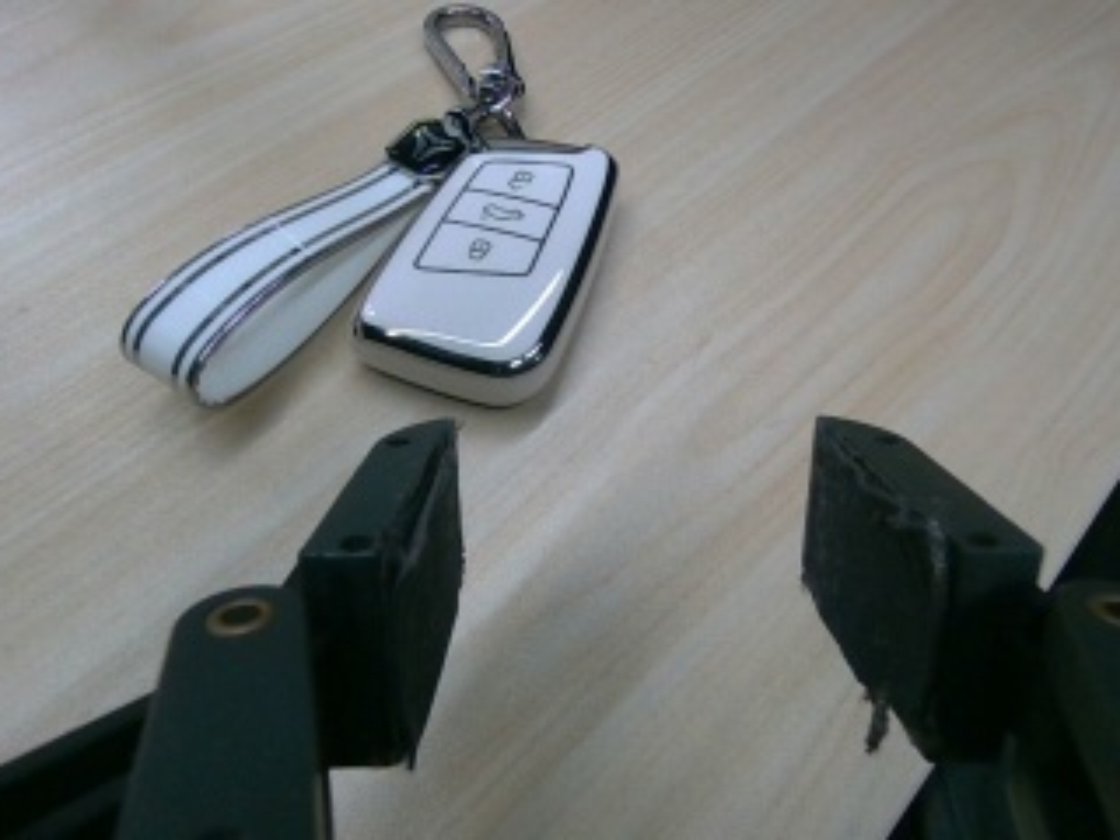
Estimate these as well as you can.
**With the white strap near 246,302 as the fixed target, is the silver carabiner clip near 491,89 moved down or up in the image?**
down

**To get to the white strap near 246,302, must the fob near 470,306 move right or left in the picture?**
left

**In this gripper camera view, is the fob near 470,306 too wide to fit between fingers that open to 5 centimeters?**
no

